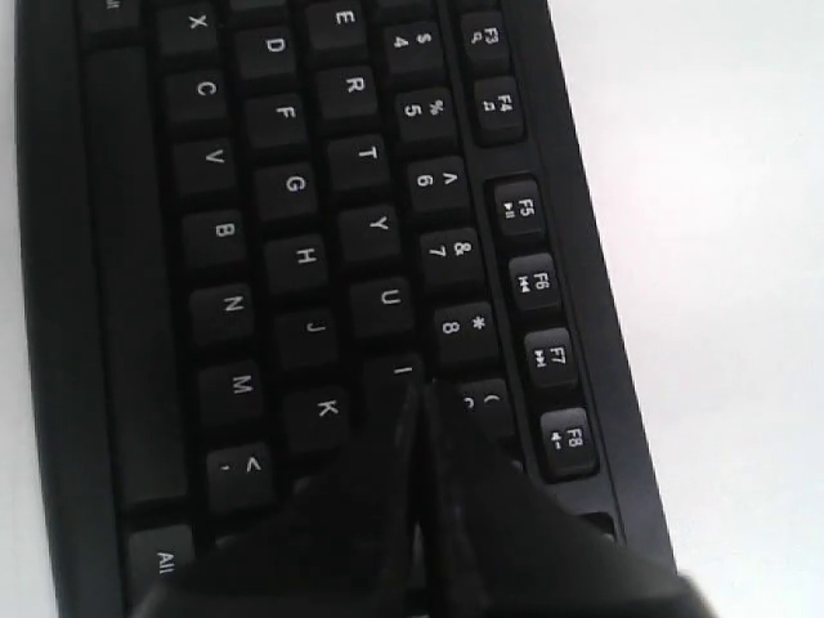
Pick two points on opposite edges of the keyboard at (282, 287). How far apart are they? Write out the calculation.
Physical span ≈ 14.1 cm
Endpoints: (27, 312), (601, 258)
Apparent span = √((601 − 27)² + (312 − 258)²) = 577 px
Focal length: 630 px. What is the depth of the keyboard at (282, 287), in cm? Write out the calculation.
Depth = focal length × physical span ÷ apparent span = 630 × 14.1 ÷ 577 = 15.4 cm
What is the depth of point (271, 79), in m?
0.162
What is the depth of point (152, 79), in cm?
16.2
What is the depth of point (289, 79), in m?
0.162
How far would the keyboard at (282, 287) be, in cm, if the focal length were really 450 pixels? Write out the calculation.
Depth = focal length × physical span ÷ apparent span = 450 × 14.1 ÷ 577 = 11.0 cm
